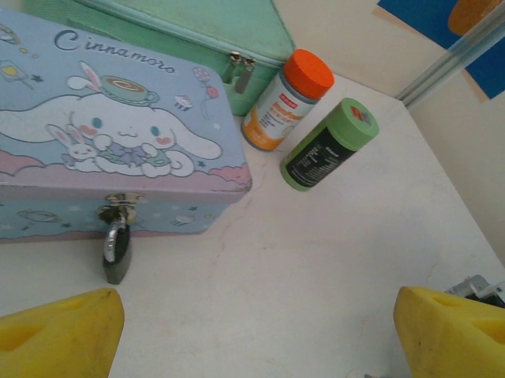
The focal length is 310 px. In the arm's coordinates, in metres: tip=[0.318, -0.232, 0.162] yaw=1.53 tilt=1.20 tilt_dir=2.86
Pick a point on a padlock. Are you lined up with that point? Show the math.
Padlock: pixel (117, 250)
Spot straight below the gripper: (133, 371)
Error right in the image: about -0.032 m
Error up in the image: about 0.060 m
Image right, in the arm's axes = (cos(yaw), sin(yaw)) = (cos(1.53), sin(1.53)) = (0.041, 0.999)
Image up, in the arm's axes = (-sin(yaw), cos(yaw)) = (-0.999, 0.041)
Move = error right * image right + error up * image up = -0.032 * (0.041, 0.999) + 0.060 * (-0.999, 0.041) = (-0.061, -0.030) m
Goal = tip + move = (0.318, -0.232) + (-0.061, -0.030) = (0.257, -0.262) m
Distance to move = sqrt((-0.061)^2 + (-0.030)^2) = 0.068 m
Lined up (within 0.02 m)? 0.068 >= 0.02, so no
